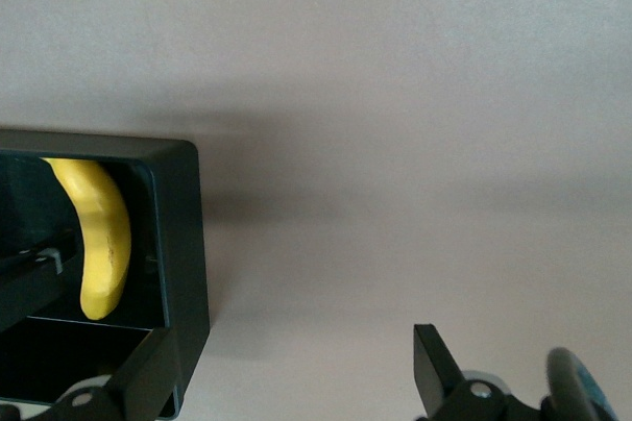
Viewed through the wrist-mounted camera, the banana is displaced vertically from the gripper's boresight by 27 mm up.
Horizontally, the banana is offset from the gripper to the left.
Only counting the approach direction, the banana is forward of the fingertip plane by 200 mm.
